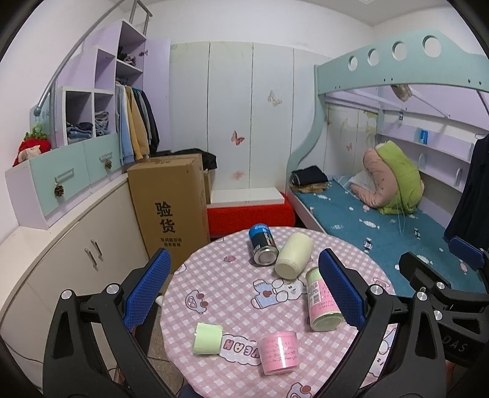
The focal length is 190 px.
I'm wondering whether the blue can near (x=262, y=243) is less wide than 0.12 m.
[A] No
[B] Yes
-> B
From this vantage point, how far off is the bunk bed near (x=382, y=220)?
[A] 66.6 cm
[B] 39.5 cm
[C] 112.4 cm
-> C
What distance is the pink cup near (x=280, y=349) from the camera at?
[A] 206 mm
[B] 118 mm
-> A
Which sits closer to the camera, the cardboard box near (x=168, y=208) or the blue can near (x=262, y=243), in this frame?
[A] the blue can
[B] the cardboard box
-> A
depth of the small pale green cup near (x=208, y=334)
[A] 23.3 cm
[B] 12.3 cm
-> A
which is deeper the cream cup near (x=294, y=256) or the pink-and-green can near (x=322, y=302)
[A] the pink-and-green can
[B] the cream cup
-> B
